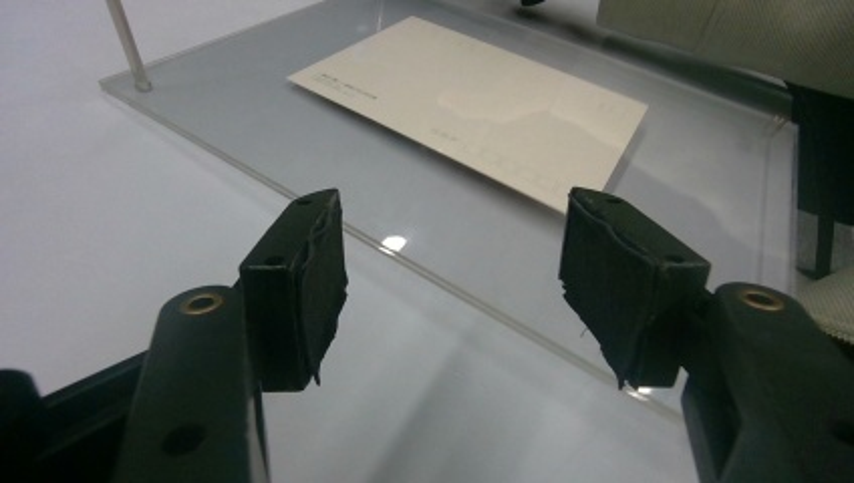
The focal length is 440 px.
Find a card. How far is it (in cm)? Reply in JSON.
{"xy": [474, 95], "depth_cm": 27.7}
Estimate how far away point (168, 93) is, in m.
0.235
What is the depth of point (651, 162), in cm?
26.0
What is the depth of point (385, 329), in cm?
16.1
